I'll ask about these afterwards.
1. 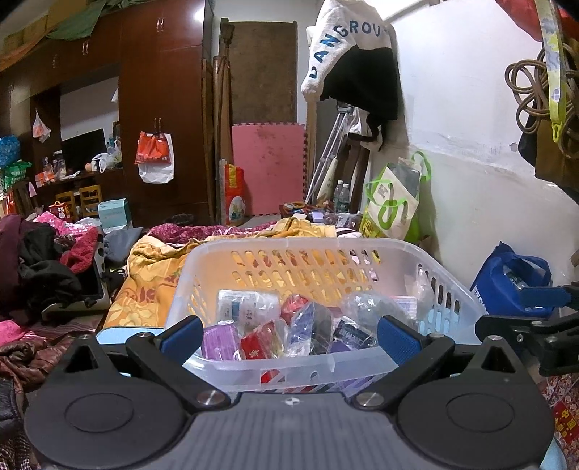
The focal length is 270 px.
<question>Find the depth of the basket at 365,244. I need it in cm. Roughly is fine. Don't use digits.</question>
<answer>Thirty-four centimetres</answer>
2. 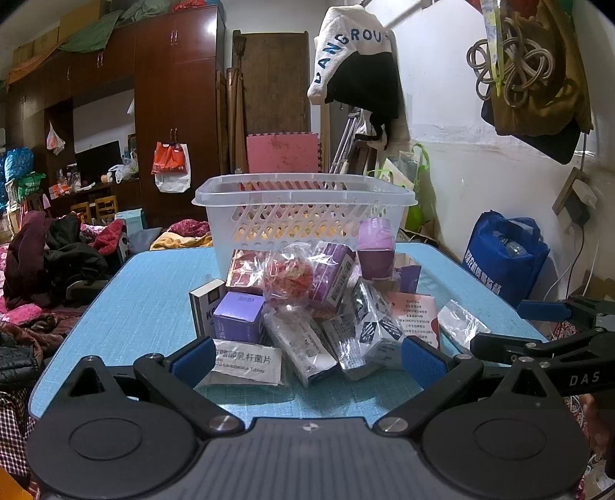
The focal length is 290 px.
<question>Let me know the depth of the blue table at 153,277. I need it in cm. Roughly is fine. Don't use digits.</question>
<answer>Thirty-nine centimetres</answer>
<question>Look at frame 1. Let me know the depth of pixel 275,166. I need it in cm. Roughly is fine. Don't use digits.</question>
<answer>Two hundred sixty-one centimetres</answer>
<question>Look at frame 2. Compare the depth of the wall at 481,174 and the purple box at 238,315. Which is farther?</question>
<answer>The wall</answer>
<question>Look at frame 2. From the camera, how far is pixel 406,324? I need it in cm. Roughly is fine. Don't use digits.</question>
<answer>Twenty-five centimetres</answer>
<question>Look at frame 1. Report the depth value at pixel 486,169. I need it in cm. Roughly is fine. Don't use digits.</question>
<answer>Sixty-five centimetres</answer>
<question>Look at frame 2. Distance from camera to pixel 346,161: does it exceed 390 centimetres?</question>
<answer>Nope</answer>
